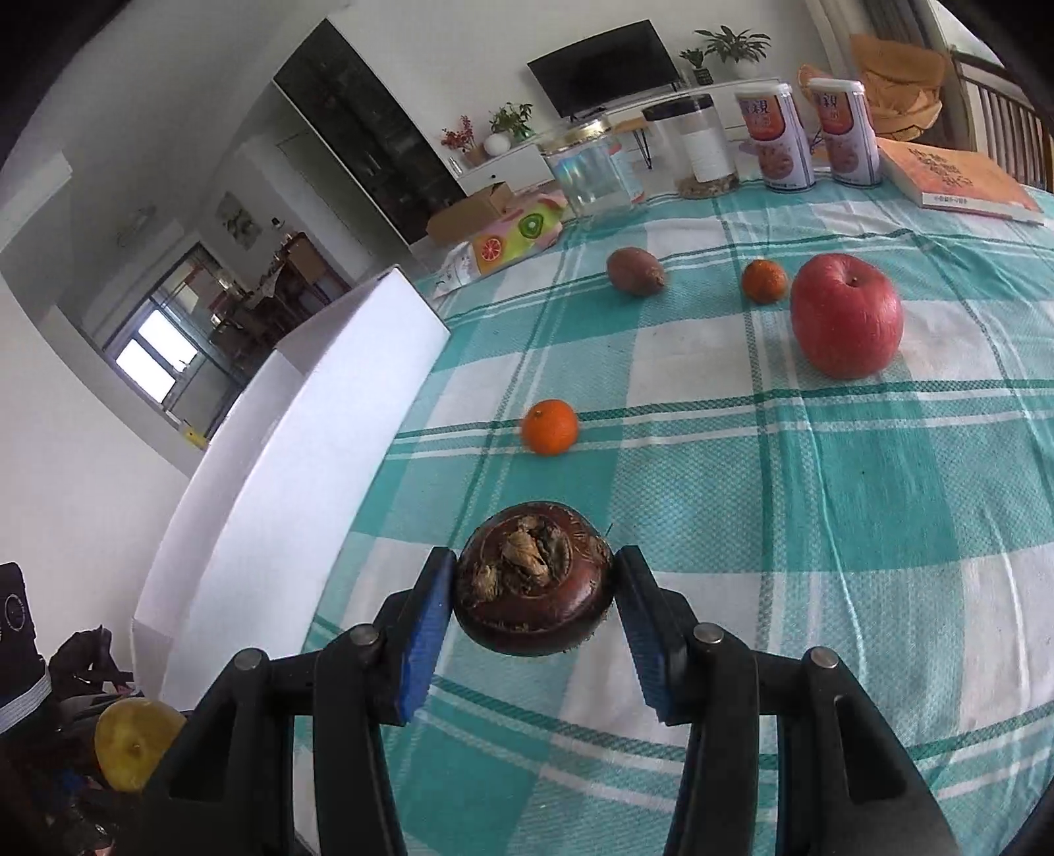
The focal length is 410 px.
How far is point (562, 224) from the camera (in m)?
0.438
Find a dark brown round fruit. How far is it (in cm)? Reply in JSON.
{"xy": [534, 578], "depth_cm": 10.0}
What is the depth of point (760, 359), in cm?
20.8
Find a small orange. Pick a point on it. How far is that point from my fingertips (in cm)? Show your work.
Where the fingertips would meet: at (536, 564), depth ~ 12.9 cm
Small orange: at (550, 428), depth ~ 23.0 cm
Forward = object depth - fingertip depth = 23.0 - 12.9 = 10.1 cm
Right of the fingertips ~ 0.9 cm
Down from the fingertips ~ -5.0 cm
Distance = sqrt(forward**2 + right**2 + down**2) = sqrt(10.1**2 + 0.9**2 + (-5.0)**2) = 11.3 cm
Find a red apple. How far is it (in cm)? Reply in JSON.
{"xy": [845, 315], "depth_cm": 14.2}
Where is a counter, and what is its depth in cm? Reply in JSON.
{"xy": [823, 500], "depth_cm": 14.8}
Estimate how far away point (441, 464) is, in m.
0.297
